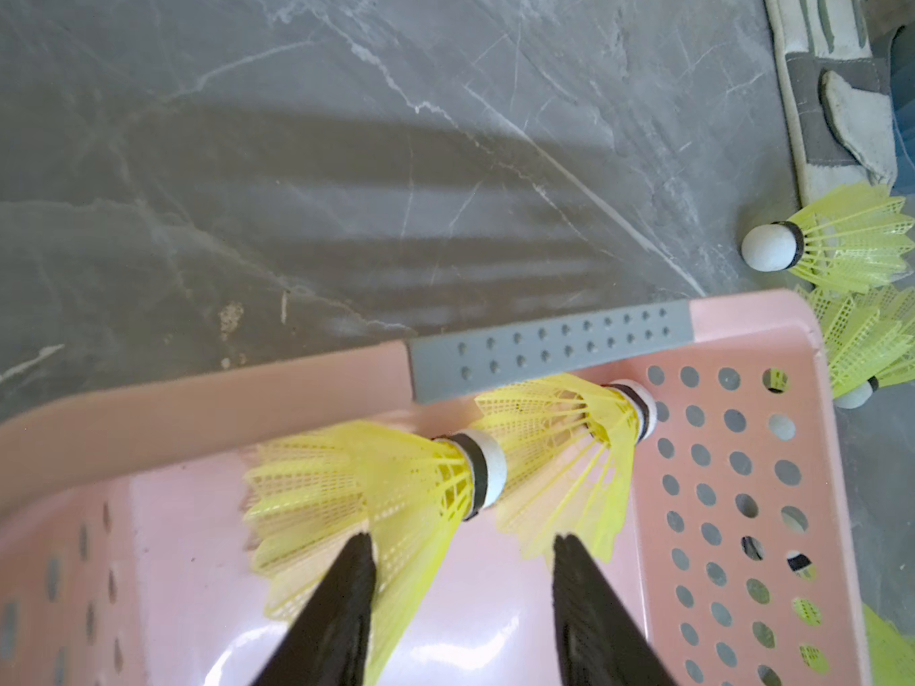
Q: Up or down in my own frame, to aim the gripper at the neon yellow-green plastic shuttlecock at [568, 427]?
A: down
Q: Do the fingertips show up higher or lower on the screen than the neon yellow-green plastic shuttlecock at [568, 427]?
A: lower
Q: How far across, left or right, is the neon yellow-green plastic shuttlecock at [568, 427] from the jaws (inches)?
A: right: 1.8in
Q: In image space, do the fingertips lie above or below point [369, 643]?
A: above
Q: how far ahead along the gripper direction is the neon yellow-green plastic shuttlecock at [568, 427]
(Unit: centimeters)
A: 8.2cm
